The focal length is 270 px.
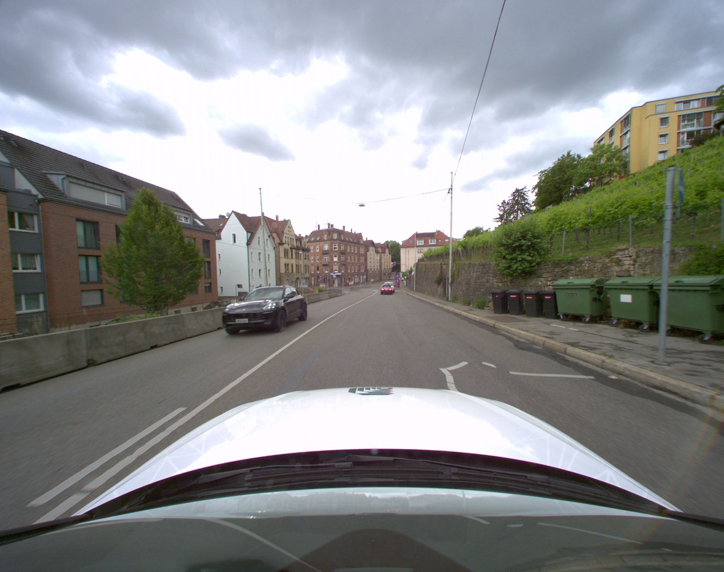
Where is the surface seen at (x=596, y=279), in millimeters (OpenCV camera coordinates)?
(7250, -143, 8555)

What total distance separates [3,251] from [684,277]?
106 ft

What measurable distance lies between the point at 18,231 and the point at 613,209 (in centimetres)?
3454

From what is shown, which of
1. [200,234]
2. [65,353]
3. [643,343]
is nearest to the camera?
[65,353]

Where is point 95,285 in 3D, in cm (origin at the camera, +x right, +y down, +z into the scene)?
(-2216, 6, 2207)

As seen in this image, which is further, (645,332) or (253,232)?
(253,232)

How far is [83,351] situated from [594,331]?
498 inches

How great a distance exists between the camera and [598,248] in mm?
10760

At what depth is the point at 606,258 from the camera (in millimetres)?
9447

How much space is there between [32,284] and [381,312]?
968 inches

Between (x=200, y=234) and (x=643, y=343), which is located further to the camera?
(x=200, y=234)

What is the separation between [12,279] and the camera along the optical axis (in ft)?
57.1

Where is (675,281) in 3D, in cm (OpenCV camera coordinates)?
(730, -7, 642)

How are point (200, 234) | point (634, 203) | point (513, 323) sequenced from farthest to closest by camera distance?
point (200, 234) > point (634, 203) > point (513, 323)

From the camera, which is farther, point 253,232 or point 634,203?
point 253,232

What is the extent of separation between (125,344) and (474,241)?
29307 mm

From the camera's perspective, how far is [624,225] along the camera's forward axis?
991 cm

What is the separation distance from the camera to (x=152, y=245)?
12.9 meters

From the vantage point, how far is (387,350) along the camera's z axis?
6361mm

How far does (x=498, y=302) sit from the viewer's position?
12.0 metres

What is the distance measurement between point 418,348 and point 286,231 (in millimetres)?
58379

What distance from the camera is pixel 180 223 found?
15099mm

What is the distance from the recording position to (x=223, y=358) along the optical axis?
19.9ft
